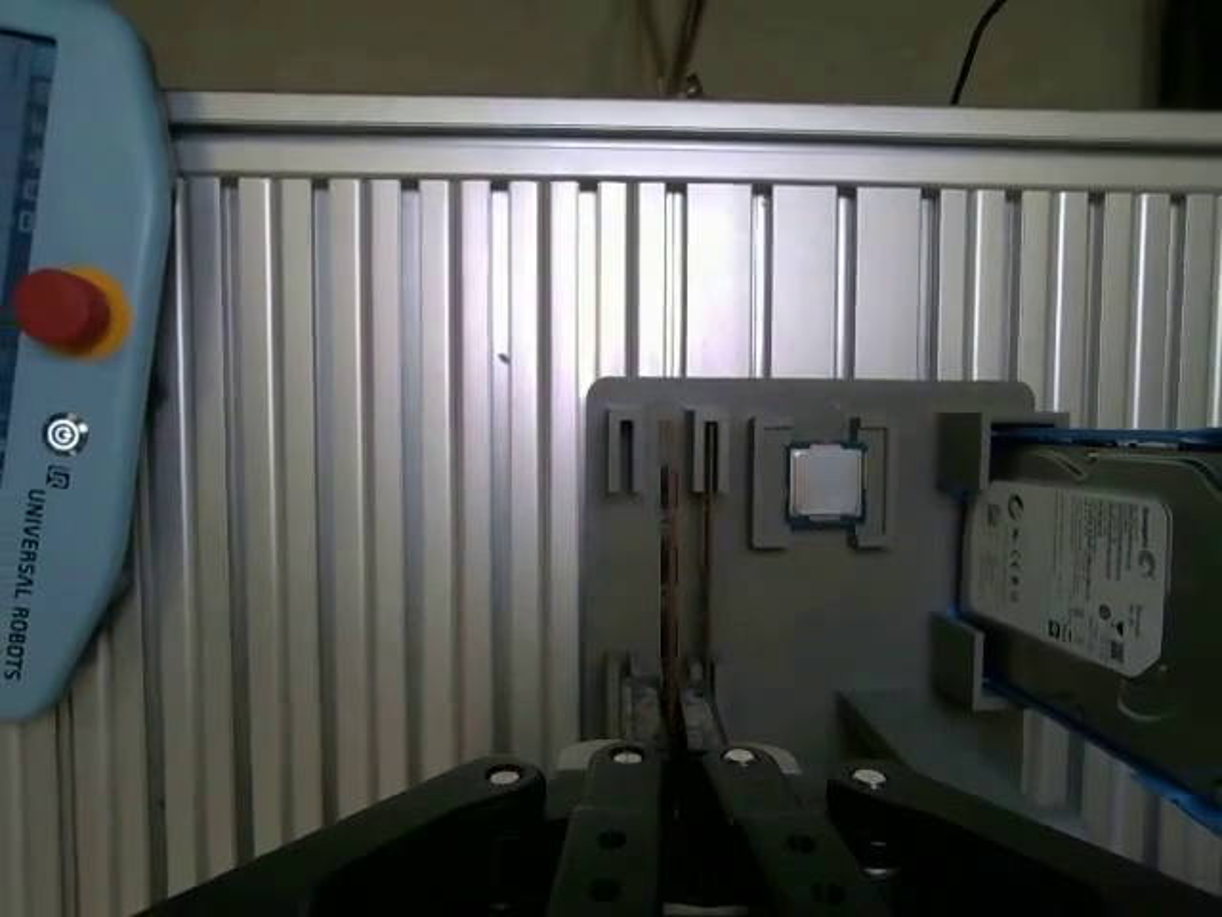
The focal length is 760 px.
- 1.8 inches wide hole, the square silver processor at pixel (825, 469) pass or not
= Yes.
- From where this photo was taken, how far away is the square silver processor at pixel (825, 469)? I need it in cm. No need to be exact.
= 33
